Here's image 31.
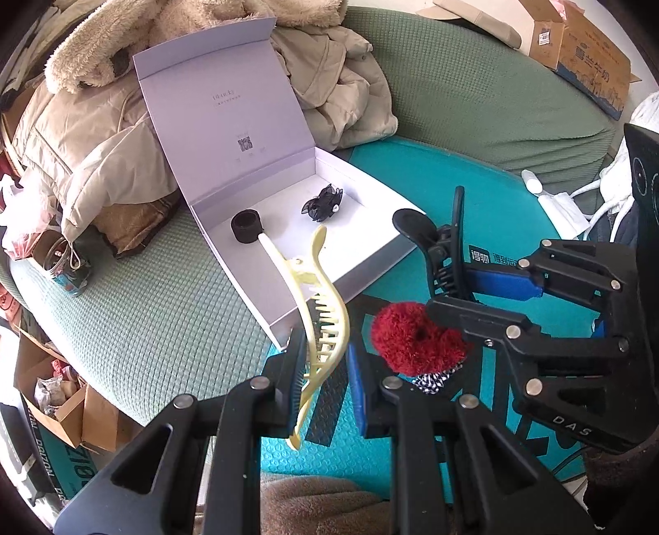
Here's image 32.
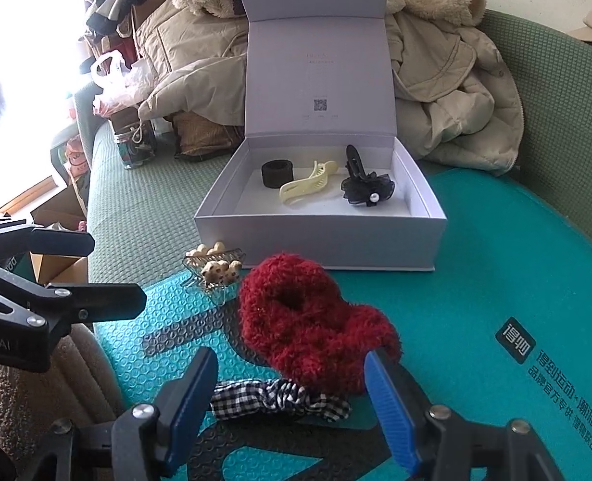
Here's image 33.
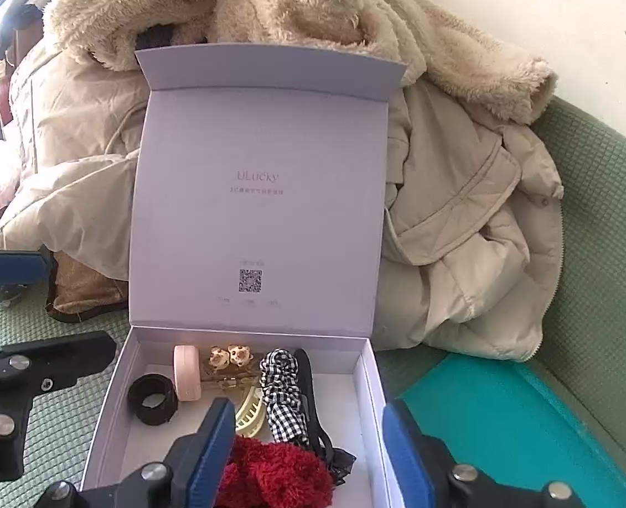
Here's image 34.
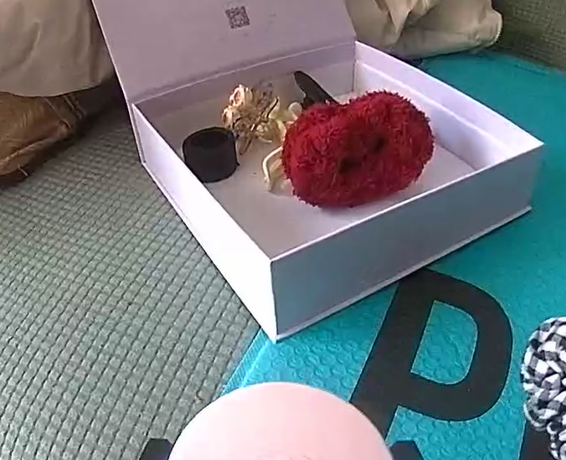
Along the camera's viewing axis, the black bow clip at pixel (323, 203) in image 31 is 41 centimetres out.
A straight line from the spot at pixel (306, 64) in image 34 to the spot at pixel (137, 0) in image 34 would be 19 centimetres long.
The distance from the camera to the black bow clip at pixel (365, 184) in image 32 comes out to 35 centimetres.
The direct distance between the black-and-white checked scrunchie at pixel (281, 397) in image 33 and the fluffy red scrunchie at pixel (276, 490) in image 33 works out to 8 centimetres.
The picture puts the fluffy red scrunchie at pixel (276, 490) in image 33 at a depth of 17 centimetres.
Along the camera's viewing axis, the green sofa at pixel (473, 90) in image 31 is 49 centimetres out.
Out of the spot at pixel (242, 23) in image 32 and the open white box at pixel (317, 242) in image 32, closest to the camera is the open white box at pixel (317, 242) in image 32.
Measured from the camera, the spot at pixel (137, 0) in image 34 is 45 centimetres away.
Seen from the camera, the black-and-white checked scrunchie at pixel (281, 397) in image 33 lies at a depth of 25 centimetres.
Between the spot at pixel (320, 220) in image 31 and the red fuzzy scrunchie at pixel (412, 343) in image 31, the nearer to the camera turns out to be the red fuzzy scrunchie at pixel (412, 343) in image 31.
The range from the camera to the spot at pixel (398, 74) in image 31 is 53 centimetres.
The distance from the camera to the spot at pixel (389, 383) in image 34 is 31 centimetres.
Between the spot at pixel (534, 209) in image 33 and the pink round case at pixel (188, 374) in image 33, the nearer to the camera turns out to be the pink round case at pixel (188, 374) in image 33.
